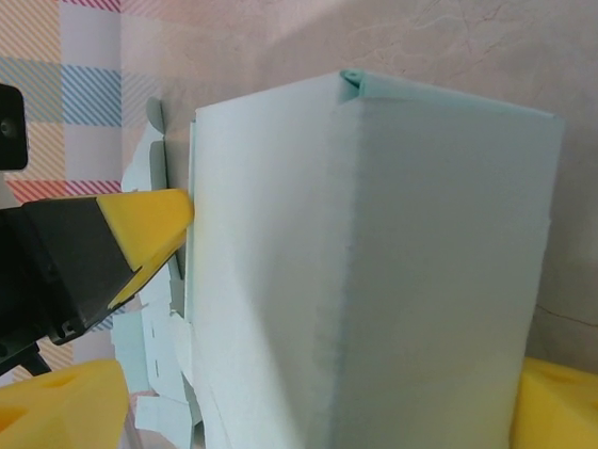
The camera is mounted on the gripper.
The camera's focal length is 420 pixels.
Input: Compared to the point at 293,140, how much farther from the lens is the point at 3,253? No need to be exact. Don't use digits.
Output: Eighty millimetres.
